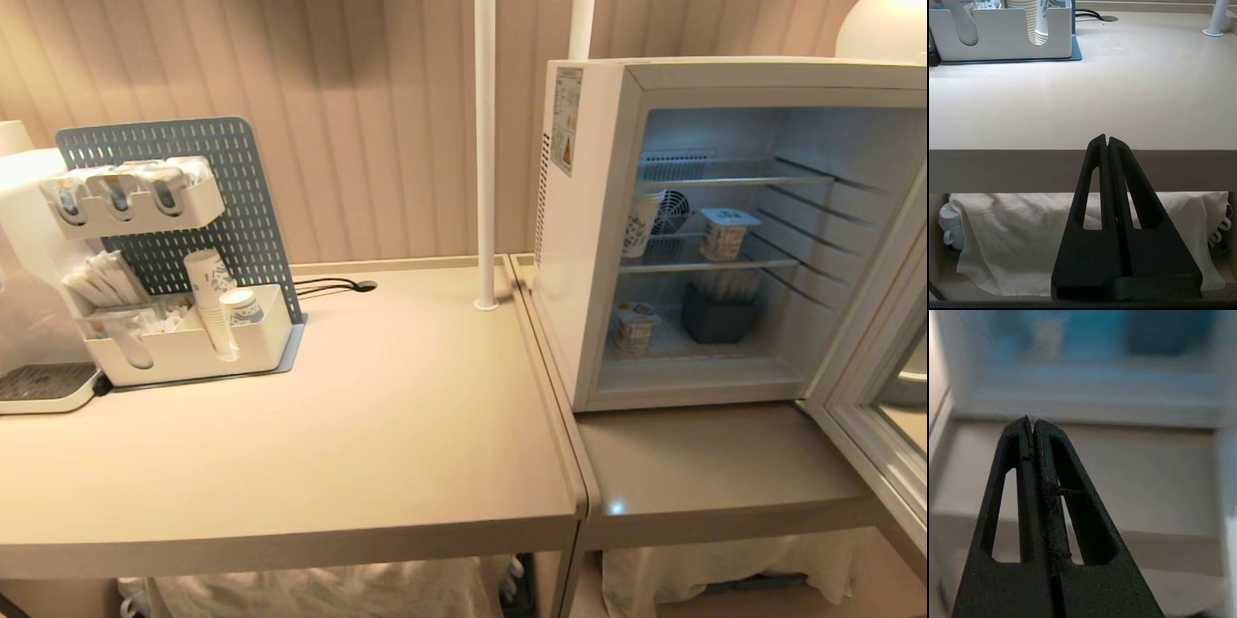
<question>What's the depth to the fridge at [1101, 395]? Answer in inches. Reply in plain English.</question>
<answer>Measured from the camera, the fridge at [1101, 395] is 22.0 in away.</answer>
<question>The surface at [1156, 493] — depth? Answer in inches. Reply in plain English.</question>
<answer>From the lens, the surface at [1156, 493] is about 20.7 in away.</answer>
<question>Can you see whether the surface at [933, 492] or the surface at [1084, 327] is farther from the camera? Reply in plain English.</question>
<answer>Measured from the camera, the farther of the surface at [933, 492] and the surface at [1084, 327] is the surface at [1084, 327].</answer>
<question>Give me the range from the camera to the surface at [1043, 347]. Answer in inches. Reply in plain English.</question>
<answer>From the lens, the surface at [1043, 347] is about 23.3 in away.</answer>
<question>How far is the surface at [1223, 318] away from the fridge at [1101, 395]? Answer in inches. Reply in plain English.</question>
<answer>A straight line from the surface at [1223, 318] to the fridge at [1101, 395] would be 6.6 in long.</answer>
